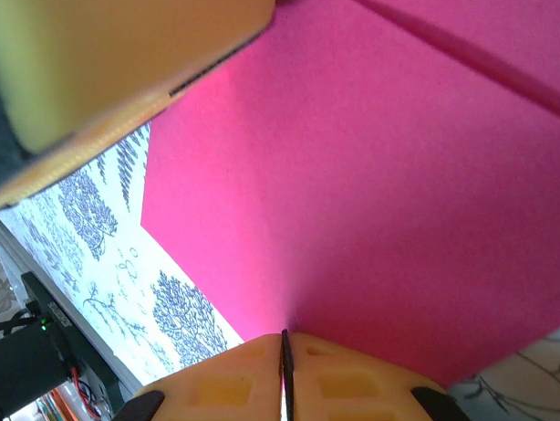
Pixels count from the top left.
I need to know which is nearer the camera, the point at (107, 246) or the point at (559, 39).
The point at (559, 39).
What's the distance from my viewpoint to the point at (466, 396)? Give it in centimeters.
6.2 cm.
How much more distant than the point at (86, 71) is the point at (53, 222)? Give it in centimeters.
19.9 cm.
What distance is the point at (208, 274) from the camera at? Give it in centimeters.
11.1 cm.
Find the depth of the point at (233, 278). Give it in centimeters.
10.2 cm.
